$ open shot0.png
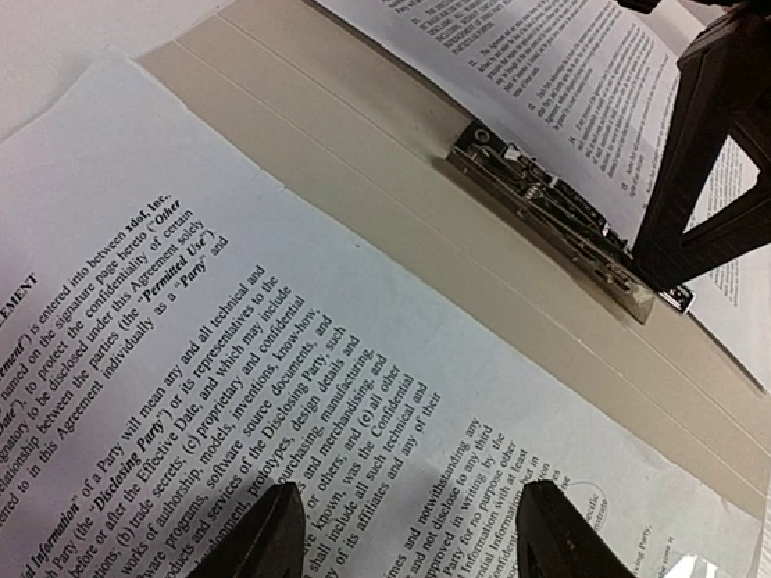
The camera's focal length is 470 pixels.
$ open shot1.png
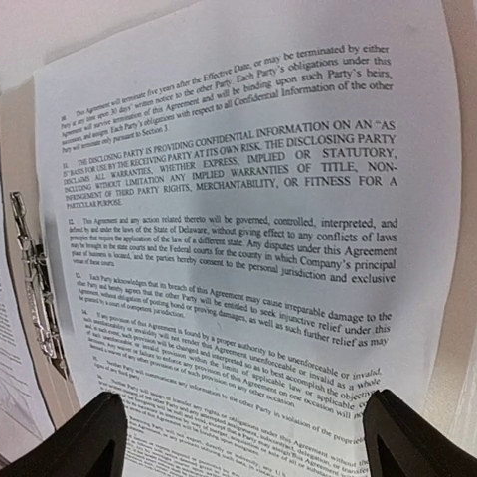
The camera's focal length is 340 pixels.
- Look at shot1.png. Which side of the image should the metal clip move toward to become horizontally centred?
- Right
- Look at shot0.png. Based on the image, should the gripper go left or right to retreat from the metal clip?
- Left
